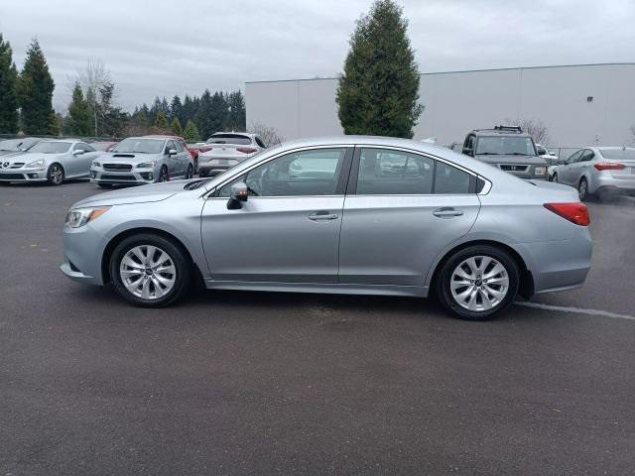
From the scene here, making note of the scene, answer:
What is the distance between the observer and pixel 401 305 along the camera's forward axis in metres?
5.67

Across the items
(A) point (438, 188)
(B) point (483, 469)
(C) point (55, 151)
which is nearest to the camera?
(B) point (483, 469)

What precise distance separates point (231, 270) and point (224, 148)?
10.8 m

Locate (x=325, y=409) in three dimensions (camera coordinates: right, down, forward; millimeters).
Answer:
(54, 1090, 3574)

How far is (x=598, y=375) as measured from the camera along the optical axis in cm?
415

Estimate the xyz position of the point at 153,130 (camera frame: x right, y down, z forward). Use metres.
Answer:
(-16.79, -11.00, 57.38)

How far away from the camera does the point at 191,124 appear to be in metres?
70.4

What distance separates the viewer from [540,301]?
5938mm

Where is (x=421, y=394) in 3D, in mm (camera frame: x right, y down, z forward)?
(702, 1058, 3801)

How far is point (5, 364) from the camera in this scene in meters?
4.09

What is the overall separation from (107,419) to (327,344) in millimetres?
1839

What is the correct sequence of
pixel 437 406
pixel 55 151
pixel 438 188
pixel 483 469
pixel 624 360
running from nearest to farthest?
pixel 483 469 → pixel 437 406 → pixel 624 360 → pixel 438 188 → pixel 55 151

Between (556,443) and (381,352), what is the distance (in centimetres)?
154

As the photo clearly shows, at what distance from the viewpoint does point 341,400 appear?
369 cm

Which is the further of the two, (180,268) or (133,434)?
(180,268)

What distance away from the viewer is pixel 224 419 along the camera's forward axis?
3.42m

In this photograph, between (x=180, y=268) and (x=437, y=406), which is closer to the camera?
(x=437, y=406)

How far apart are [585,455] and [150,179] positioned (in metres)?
13.4

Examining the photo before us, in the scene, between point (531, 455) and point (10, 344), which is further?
point (10, 344)

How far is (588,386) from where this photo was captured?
3.97m

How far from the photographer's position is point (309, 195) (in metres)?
5.23

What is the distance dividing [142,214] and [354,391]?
267cm

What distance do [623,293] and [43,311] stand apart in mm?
6080
